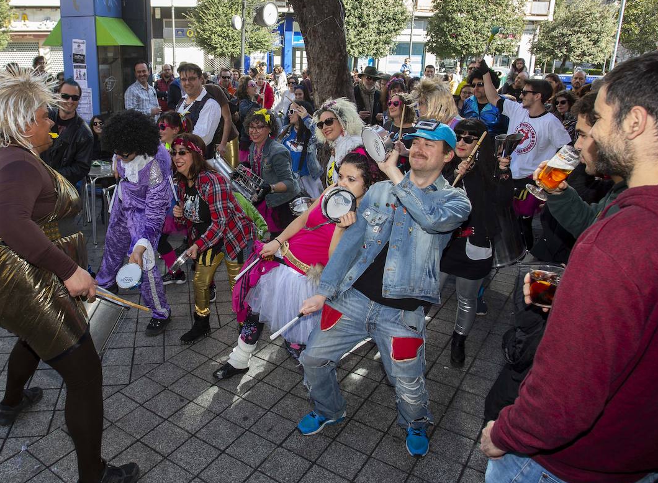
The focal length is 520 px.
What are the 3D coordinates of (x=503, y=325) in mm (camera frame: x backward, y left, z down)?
(-5082, -1690, 813)

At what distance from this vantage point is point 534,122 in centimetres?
564

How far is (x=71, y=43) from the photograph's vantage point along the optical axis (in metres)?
9.72

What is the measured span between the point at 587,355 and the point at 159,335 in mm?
3993

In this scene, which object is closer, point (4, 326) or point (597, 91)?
point (597, 91)

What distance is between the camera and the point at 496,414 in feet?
8.01

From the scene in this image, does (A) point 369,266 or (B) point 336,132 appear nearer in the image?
(A) point 369,266

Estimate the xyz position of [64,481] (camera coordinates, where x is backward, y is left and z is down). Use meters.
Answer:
(-2.95, 1.49, 1.35)

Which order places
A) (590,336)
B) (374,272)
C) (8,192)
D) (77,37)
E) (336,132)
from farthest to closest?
(77,37), (336,132), (374,272), (8,192), (590,336)

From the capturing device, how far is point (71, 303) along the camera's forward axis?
2.70m

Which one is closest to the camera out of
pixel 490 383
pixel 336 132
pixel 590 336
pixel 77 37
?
pixel 590 336

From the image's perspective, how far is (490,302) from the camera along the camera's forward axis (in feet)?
18.4

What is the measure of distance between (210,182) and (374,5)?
28.5m

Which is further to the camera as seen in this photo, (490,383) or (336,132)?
(336,132)

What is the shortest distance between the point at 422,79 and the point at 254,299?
122 inches

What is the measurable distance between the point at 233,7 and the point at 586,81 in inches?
955

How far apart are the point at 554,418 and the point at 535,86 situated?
4988 mm

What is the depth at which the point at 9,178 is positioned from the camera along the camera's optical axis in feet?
8.14

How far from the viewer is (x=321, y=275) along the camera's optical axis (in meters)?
3.30

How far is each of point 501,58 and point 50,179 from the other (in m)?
45.1

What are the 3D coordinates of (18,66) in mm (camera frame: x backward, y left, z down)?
(-3042, 1822, -1029)

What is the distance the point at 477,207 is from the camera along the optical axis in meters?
3.91

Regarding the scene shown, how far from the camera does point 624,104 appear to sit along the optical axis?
1.42 metres
